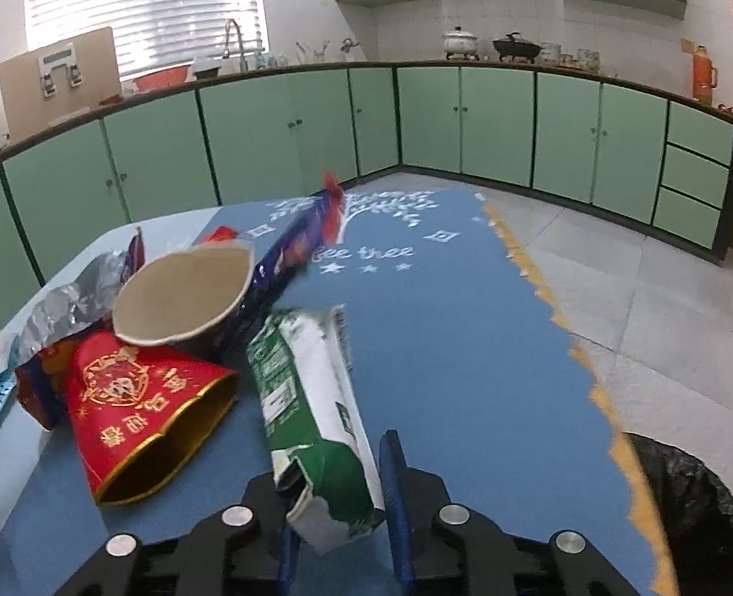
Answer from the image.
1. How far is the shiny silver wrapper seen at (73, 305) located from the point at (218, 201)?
approximately 1.67 m
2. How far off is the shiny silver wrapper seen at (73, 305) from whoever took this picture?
approximately 0.17 m
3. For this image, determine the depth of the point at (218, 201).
approximately 1.68 m
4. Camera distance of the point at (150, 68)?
approximately 1.60 m
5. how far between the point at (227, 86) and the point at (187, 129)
approximately 0.27 m
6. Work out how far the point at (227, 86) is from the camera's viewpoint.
approximately 1.48 m
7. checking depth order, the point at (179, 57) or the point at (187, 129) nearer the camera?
the point at (187, 129)
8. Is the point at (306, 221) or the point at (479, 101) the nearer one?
the point at (306, 221)
